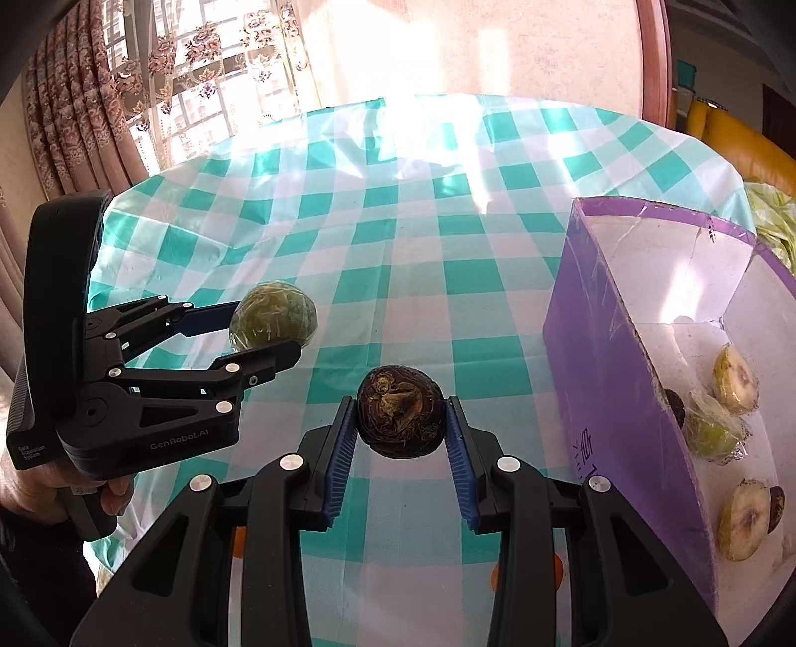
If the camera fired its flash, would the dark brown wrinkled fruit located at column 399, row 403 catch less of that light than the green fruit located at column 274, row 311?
no

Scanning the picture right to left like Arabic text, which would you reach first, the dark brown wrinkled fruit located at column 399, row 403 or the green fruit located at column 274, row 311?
the dark brown wrinkled fruit

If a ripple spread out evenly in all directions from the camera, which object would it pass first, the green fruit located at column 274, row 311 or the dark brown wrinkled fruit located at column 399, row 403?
the dark brown wrinkled fruit

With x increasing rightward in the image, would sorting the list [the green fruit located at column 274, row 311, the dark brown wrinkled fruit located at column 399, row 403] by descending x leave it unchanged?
no

